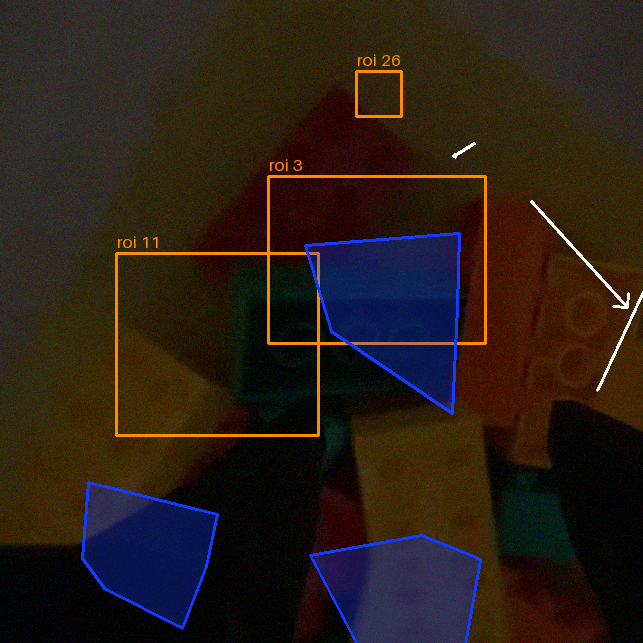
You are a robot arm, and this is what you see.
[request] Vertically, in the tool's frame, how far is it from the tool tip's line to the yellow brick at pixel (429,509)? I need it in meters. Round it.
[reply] Down: 0.04 m
